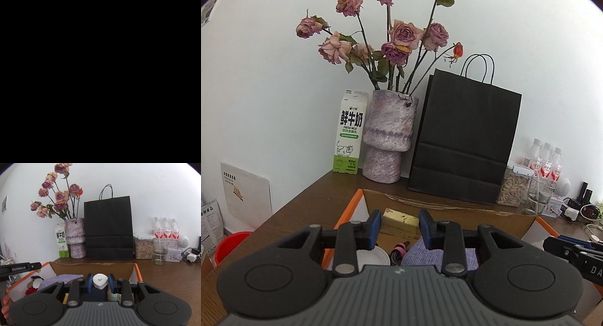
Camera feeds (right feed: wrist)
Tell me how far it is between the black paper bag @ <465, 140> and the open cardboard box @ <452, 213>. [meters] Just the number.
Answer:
0.244
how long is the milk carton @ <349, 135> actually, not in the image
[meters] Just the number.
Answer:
0.231
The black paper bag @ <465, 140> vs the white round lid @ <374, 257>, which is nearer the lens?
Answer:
white round lid
